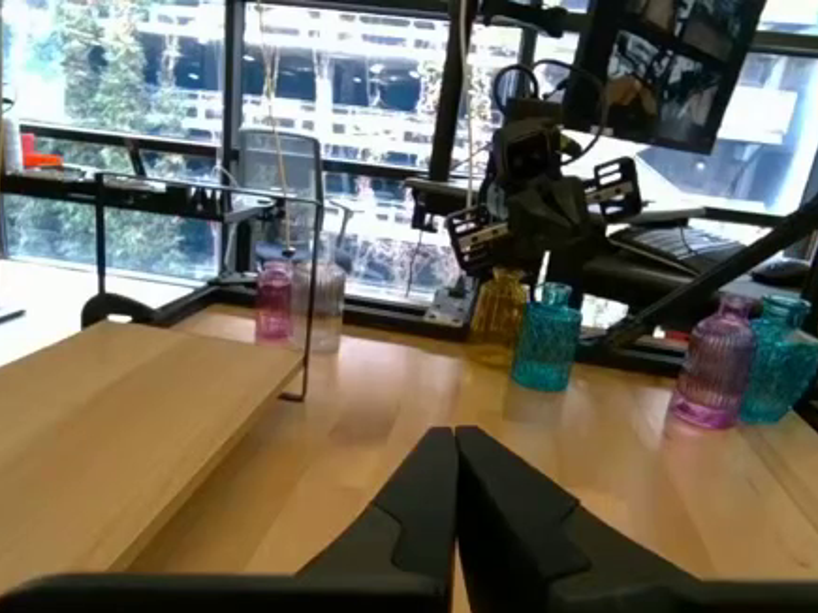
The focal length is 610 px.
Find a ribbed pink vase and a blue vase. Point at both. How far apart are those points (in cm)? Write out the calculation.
Ribbed pink vase: at (707, 401), depth ~ 59.4 cm
Blue vase: at (786, 363), depth ~ 59.3 cm
Difference in the image plane ~ 8.6 cm
Depth difference = 59.4 - 59.3 = 0.1 cm
Straight-line distance = sqrt(difference in the image plane**2 + depth difference**2) = sqrt(8.6**2 + 0.1**2) = 8.6 cm
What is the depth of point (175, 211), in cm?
197.0
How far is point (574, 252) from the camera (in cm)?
105.9
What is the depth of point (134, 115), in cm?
310.2
